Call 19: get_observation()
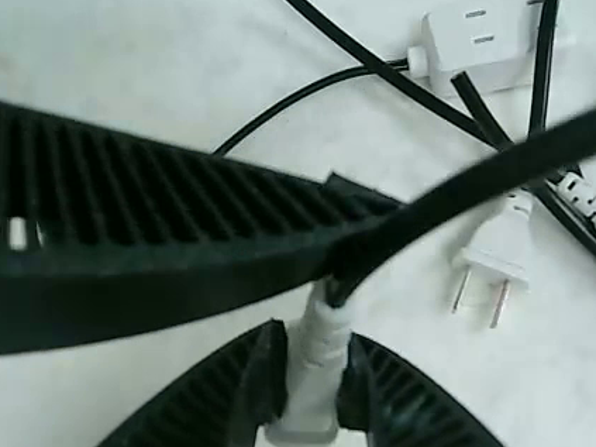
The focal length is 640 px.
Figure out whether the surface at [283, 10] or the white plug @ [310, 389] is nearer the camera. the white plug @ [310, 389]
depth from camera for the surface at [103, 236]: 7.6 centimeters
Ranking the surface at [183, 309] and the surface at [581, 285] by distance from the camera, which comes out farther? the surface at [581, 285]
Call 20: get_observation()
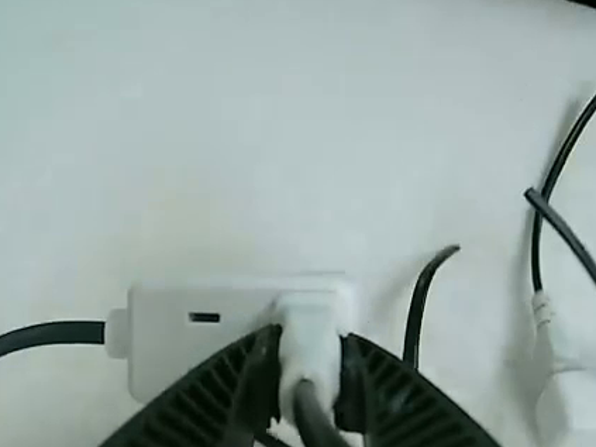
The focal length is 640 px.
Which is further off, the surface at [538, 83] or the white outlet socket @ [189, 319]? the surface at [538, 83]
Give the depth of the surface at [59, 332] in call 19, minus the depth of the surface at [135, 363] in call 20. -8.2 centimeters
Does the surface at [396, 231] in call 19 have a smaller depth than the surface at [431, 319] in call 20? yes
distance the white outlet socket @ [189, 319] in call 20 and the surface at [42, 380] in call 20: 13.0 centimeters
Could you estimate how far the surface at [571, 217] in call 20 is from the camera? 27.1 centimeters
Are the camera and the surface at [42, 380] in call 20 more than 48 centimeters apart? no
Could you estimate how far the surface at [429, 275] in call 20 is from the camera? 25.8 centimeters
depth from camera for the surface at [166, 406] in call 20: 10.4 centimeters
